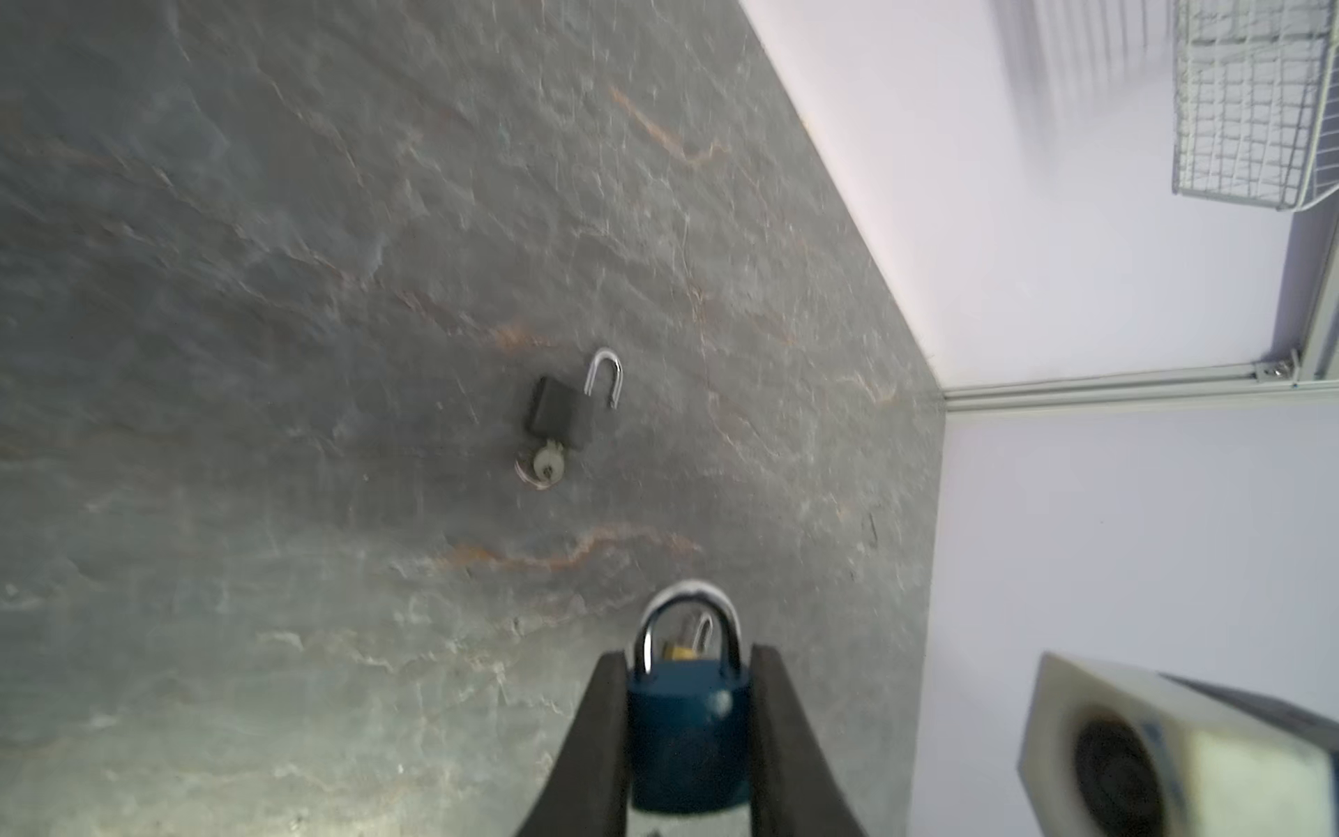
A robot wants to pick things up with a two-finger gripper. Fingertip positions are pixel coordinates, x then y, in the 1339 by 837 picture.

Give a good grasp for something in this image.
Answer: [[485, 391], [613, 440]]

